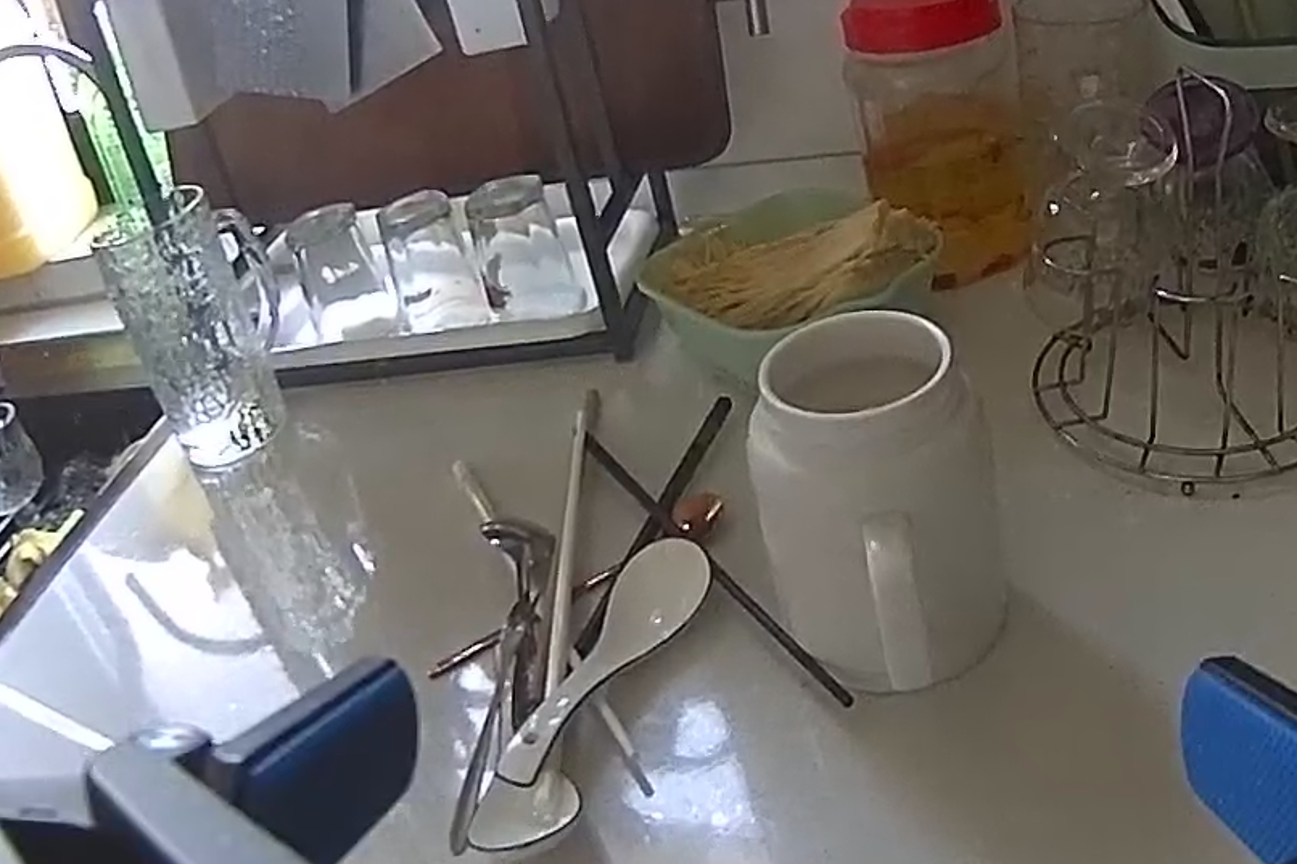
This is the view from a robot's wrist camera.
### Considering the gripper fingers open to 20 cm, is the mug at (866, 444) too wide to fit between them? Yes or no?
No.

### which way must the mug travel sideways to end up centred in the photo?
Left.

